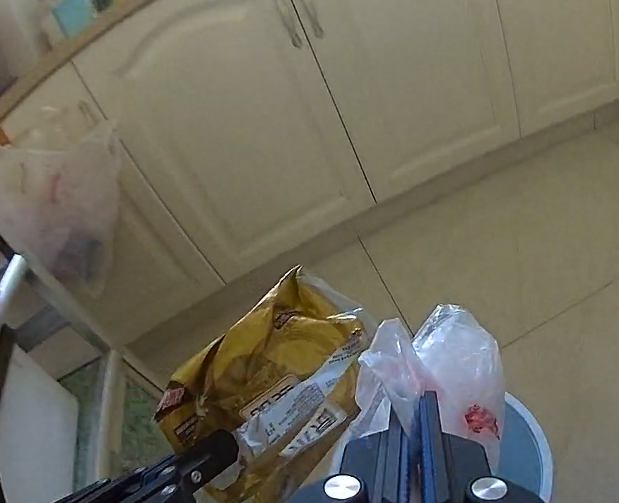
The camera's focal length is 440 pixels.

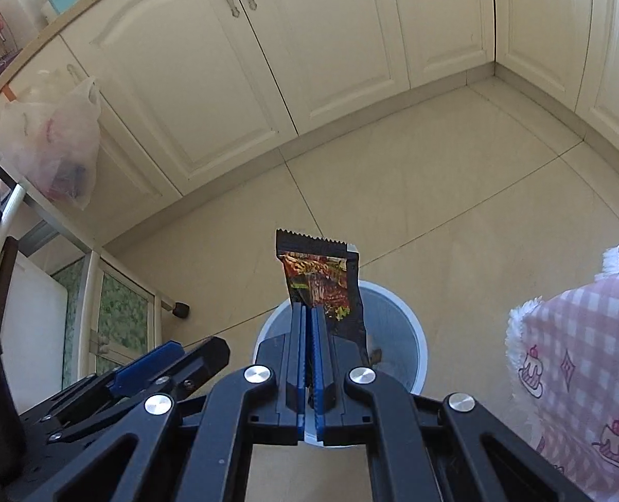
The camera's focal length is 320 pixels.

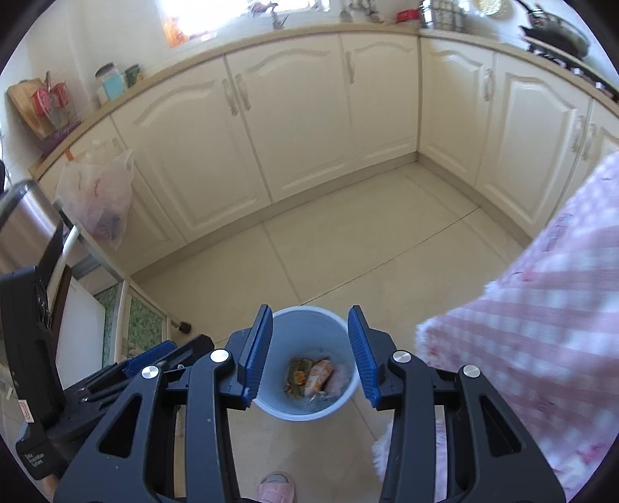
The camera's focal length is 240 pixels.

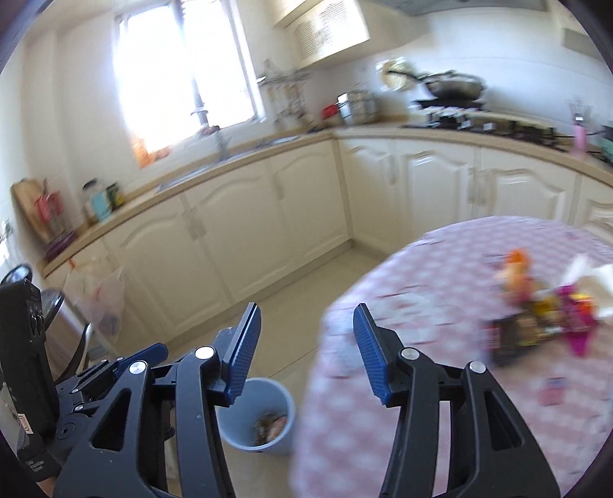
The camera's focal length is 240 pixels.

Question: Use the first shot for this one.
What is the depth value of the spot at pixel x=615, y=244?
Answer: 775 mm

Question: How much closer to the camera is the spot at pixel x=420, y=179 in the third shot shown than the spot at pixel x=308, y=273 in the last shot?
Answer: 350 mm

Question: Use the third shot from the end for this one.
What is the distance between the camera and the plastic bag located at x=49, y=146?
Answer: 540 mm

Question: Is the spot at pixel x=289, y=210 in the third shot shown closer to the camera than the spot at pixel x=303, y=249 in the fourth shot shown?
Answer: Yes

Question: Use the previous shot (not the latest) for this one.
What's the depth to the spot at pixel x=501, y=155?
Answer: 677 mm

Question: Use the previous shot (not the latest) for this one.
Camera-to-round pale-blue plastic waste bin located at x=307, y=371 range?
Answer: 602 mm

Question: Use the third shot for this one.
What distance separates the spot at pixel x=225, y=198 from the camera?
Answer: 933 mm

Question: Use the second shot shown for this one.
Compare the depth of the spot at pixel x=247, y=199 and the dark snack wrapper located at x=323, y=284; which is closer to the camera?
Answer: The dark snack wrapper located at x=323, y=284

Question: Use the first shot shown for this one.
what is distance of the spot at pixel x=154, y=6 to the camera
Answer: 707 mm

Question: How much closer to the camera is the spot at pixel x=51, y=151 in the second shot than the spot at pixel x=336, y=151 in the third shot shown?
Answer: 450 mm

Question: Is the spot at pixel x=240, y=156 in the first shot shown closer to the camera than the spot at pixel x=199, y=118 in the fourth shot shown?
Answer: Yes

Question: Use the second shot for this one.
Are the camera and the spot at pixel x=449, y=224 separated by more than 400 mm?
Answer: Yes

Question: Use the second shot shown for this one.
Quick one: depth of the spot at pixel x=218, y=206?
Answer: 1045 mm

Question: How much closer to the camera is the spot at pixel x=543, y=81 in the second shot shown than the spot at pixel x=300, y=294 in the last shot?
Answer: 586 mm

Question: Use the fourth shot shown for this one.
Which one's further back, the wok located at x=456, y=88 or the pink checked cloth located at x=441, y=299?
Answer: The wok

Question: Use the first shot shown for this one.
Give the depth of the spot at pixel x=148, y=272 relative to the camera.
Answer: 1038 mm

